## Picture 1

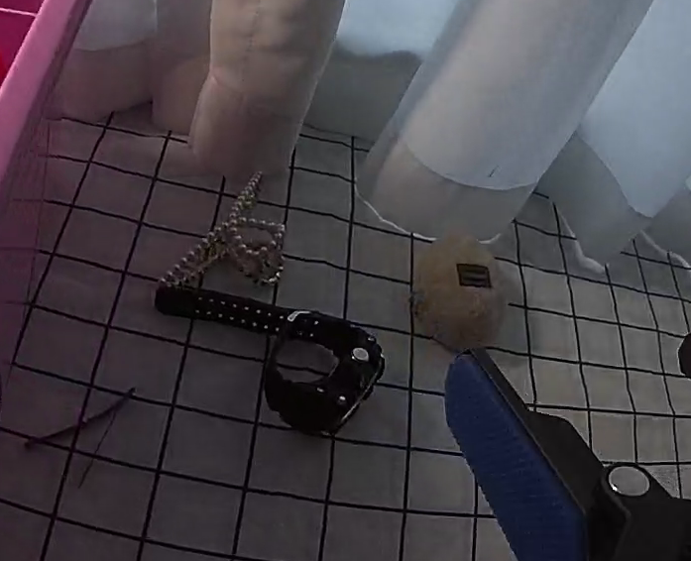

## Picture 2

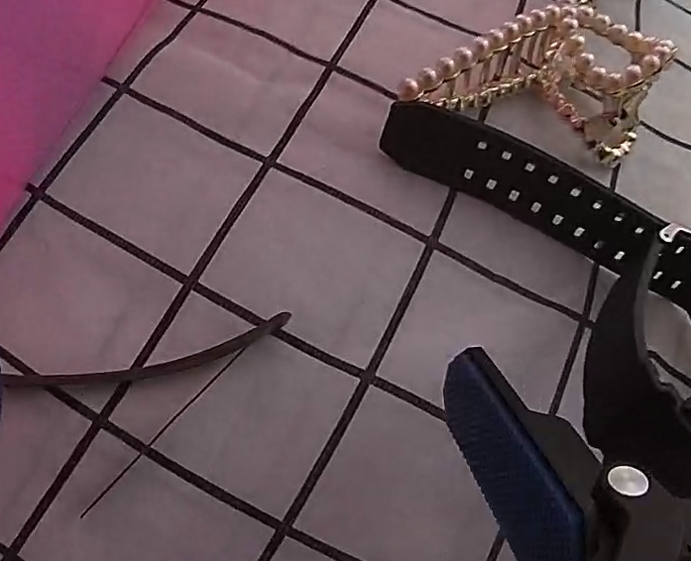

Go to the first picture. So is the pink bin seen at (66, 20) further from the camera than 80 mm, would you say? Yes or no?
yes
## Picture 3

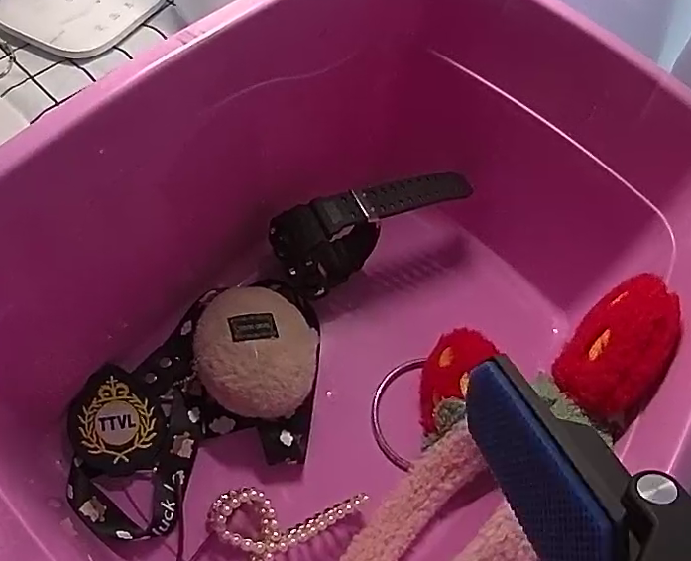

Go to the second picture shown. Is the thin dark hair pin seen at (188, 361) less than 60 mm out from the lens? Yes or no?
no
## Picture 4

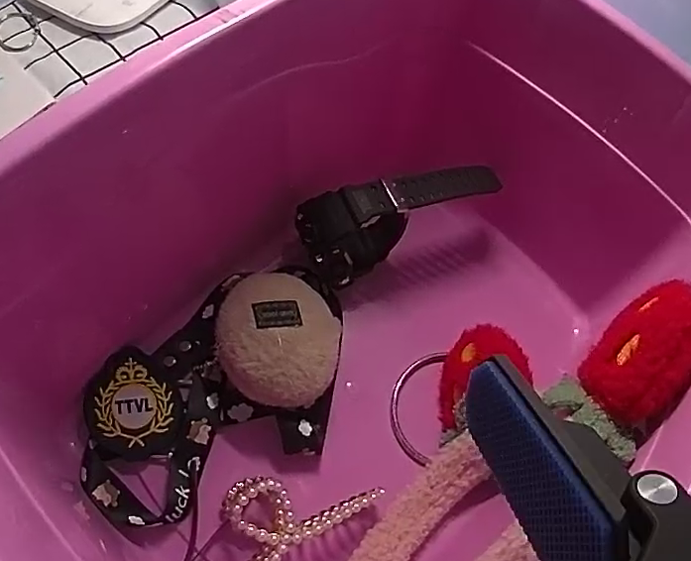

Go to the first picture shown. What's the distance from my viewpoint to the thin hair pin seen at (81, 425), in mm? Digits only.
298
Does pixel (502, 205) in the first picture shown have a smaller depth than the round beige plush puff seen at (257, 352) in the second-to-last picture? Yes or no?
no
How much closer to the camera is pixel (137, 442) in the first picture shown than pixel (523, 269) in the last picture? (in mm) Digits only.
105
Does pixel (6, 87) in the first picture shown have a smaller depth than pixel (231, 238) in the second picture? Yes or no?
no
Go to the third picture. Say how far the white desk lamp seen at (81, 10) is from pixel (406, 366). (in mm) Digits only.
403
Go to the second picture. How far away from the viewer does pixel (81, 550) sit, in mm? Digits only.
111
